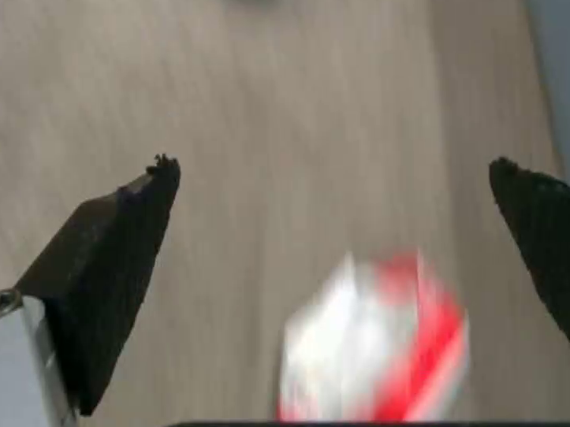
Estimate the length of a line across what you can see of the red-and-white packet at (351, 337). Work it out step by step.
Real size ≈ 14.0 cm
Edges: (283, 337), (467, 337)
Size in pixels = 467 − 283 = 184 px
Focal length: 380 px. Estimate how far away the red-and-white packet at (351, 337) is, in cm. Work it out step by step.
Distance from the camera = focal length × real size ÷ size in pixels = 380 × 14.0 ÷ 184 = 28.9 cm
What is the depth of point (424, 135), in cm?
35.7
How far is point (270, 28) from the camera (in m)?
0.37
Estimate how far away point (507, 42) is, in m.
0.40
